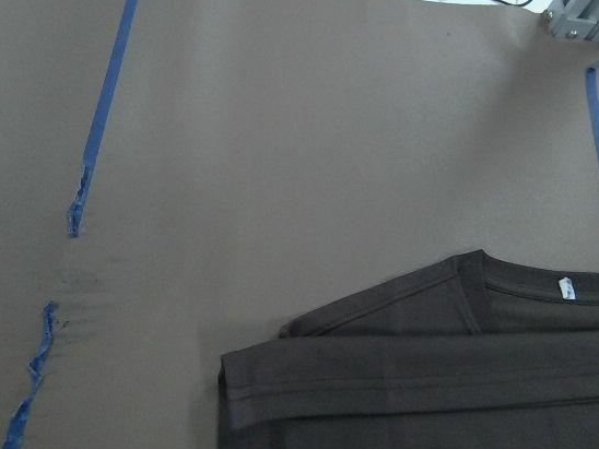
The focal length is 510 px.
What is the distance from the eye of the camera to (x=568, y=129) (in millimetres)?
420

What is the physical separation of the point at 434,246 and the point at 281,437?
168mm

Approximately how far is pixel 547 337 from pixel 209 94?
30.6 cm

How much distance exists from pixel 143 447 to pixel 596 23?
486 millimetres

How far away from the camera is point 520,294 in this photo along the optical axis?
14.08 inches

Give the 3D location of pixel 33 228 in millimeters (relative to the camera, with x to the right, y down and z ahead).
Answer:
(-183, 3, 349)

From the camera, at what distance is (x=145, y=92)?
0.40 metres

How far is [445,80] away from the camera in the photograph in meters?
0.43

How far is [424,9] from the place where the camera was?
459 millimetres

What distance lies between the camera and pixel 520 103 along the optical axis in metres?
0.43

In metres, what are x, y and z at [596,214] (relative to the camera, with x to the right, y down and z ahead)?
(0.228, -0.008, 0.391)

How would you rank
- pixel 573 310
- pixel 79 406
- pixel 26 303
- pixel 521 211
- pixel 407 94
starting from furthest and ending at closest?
1. pixel 407 94
2. pixel 521 211
3. pixel 573 310
4. pixel 26 303
5. pixel 79 406

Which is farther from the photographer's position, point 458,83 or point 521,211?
point 458,83

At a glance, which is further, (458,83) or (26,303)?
(458,83)

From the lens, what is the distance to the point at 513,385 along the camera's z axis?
0.33m

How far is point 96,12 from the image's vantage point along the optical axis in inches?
16.80

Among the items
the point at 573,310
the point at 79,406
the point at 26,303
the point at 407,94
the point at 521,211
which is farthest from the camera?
the point at 407,94

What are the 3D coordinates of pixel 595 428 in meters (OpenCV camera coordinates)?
(0.189, 0.131, 0.325)

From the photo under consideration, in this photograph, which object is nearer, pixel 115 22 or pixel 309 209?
pixel 309 209

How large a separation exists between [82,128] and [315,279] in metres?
0.21

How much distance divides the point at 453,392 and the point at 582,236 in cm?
16.1

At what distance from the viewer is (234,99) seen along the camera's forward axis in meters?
0.40

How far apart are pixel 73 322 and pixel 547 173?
0.36 meters
